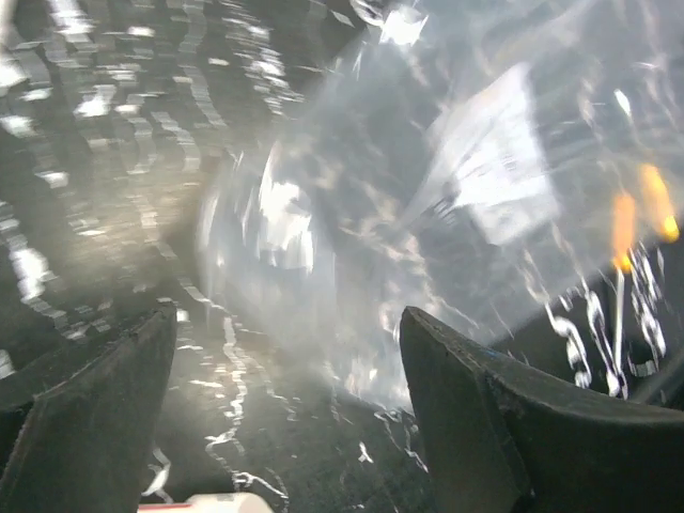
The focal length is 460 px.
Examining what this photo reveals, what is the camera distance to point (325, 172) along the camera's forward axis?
1.057 ft

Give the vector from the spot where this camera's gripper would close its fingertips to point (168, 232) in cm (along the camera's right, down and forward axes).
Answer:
(-8.6, -3.4, 12.1)

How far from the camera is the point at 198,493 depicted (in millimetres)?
269

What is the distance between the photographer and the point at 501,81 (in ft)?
1.34

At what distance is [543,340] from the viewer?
0.42m

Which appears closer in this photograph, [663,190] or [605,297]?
[605,297]

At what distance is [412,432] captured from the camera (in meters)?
0.35

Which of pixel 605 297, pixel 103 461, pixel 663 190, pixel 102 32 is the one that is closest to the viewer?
pixel 103 461

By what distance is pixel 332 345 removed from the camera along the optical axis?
12.54 inches

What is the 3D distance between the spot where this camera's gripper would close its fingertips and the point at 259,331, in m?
0.15

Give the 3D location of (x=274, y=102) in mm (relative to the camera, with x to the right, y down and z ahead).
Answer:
(-46, -103, 306)

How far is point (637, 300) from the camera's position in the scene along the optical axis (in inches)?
18.95

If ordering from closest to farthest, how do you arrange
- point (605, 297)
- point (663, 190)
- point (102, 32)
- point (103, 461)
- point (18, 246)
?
point (103, 461)
point (18, 246)
point (102, 32)
point (605, 297)
point (663, 190)

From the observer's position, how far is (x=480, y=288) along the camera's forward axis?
385 millimetres

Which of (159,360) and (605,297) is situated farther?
(605,297)

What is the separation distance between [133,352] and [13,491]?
48mm

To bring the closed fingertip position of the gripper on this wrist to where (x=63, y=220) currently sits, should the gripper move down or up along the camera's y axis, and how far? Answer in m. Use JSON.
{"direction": "up", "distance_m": 0.039}

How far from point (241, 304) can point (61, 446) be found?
0.711 ft

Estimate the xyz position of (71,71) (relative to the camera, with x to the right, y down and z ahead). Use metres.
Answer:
(-0.154, -0.106, 0.247)

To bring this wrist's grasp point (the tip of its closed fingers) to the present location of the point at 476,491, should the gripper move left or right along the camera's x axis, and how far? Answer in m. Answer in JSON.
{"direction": "right", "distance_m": 0.045}

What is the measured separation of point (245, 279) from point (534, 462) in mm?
238

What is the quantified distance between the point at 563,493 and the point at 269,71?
298 mm

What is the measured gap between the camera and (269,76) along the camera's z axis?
12.04 inches

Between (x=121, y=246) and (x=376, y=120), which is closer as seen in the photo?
(x=121, y=246)

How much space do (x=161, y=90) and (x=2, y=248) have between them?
128 mm

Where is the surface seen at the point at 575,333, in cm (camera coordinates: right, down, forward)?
(20.8, 7.0, 43.6)

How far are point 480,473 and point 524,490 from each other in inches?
0.68
